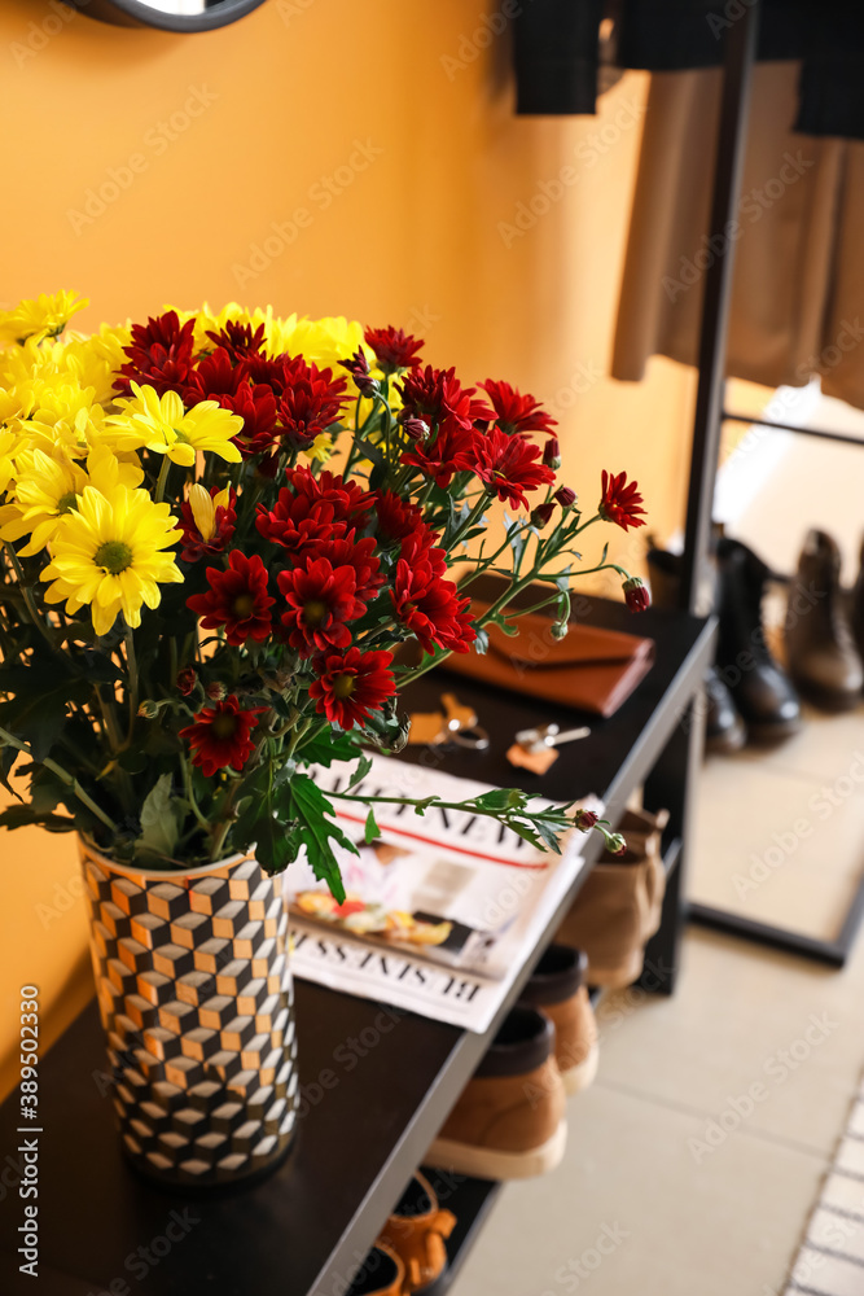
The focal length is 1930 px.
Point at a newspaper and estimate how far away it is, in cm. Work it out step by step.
Position in the image: (426, 898)
Endpoints: (289, 911), (571, 883)
Size in pixels = sqrt((571 - 289)**2 + (911 - 883)**2) = 283 px
Actual size ~ 22.9 cm
Depth = focal length * actual size / size in pixels = 1930 * 22.9 / 283 = 156.2 cm
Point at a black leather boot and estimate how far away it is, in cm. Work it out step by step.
Position in the image: (750, 648)
Endpoints: (727, 537), (771, 741)
Size in pixels = sqrt((771 - 727)**2 + (741 - 537)**2) = 209 px
Actual size ~ 28.1 cm
Depth = focal length * actual size / size in pixels = 1930 * 28.1 / 209 = 259.5 cm
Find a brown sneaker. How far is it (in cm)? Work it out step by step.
Position in the image: (621, 903)
Endpoints: (595, 984), (649, 814)
Size in pixels = sqrt((649 - 595)**2 + (984 - 814)**2) = 178 px
Actual size ~ 17.6 cm
Depth = focal length * actual size / size in pixels = 1930 * 17.6 / 178 = 190.8 cm
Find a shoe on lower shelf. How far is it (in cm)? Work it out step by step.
Position in the image: (508, 1107)
Endpoints: (479, 1178), (545, 1016)
Size in pixels = sqrt((545 - 479)**2 + (1178 - 1016)**2) = 175 px
Actual size ~ 15.1 cm
Depth = focal length * actual size / size in pixels = 1930 * 15.1 / 175 = 166.5 cm
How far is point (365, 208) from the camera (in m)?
1.697
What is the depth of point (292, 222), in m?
1.603
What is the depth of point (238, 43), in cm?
150.1
